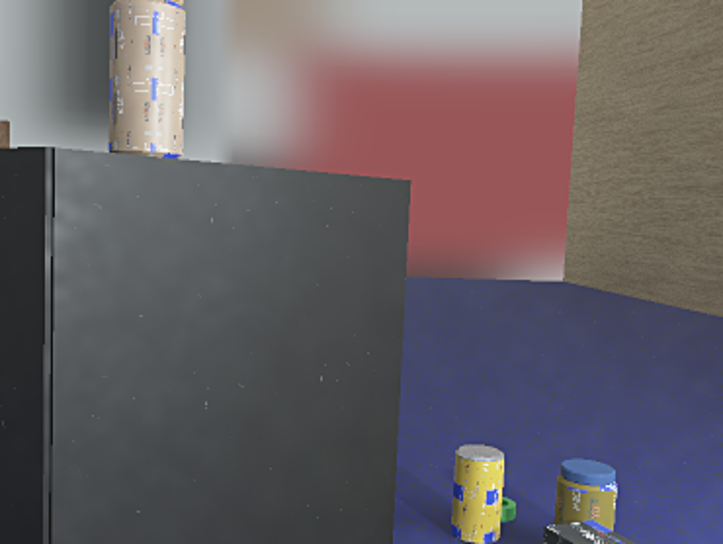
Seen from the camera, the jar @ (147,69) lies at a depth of 27 inches.
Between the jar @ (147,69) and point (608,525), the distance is 31 inches.
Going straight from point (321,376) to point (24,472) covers 13 inches.
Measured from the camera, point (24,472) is 25 inches away.
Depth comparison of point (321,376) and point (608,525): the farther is point (608,525).
